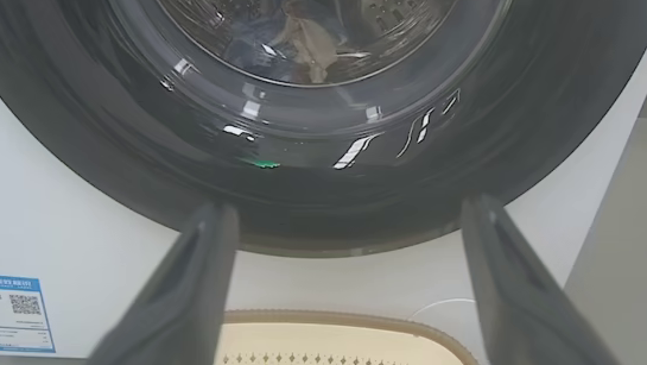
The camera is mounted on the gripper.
At what distance from the camera does the surface at [511, 68] appear?
around 42 cm
I want to know how far the surface at [511, 68] is from the surface at [342, 275].
around 26 cm
Depth to the surface at [165, 228], please.
around 54 cm
